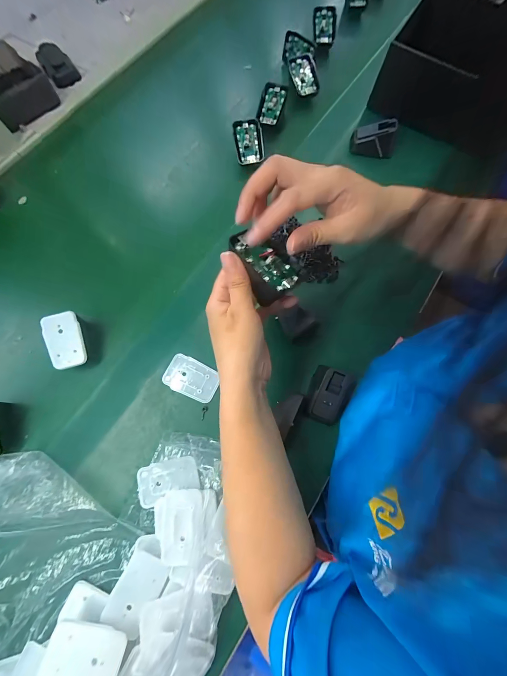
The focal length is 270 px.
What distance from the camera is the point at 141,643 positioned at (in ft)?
0.829

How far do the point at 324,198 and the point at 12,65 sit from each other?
28.50 inches

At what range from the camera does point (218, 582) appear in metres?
0.273

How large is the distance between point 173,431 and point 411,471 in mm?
249

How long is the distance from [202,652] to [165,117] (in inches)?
38.50

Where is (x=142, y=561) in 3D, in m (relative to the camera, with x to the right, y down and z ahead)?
(-0.116, 0.234, 0.278)

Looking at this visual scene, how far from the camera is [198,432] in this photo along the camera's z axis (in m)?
0.323

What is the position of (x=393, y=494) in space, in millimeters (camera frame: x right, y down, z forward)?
(92, 103, 174)

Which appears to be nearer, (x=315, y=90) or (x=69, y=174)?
(x=315, y=90)

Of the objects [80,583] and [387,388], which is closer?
[387,388]

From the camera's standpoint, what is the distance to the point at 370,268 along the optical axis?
14.44 inches

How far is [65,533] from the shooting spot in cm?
29.2

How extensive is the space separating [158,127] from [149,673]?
0.962m

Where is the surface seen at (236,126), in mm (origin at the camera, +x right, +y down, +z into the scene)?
(-27, -344, 431)

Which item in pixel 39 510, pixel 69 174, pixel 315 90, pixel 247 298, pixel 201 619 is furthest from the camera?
pixel 69 174

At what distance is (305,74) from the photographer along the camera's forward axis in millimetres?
488

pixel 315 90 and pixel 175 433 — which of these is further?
pixel 315 90

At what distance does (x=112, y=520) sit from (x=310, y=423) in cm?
24.6

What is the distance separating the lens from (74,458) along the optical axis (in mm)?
323

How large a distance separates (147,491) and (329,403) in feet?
0.768

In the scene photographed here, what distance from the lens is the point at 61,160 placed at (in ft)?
1.864

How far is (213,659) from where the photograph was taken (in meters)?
0.256

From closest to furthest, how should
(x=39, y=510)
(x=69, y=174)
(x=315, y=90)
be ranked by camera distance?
(x=39, y=510) → (x=315, y=90) → (x=69, y=174)
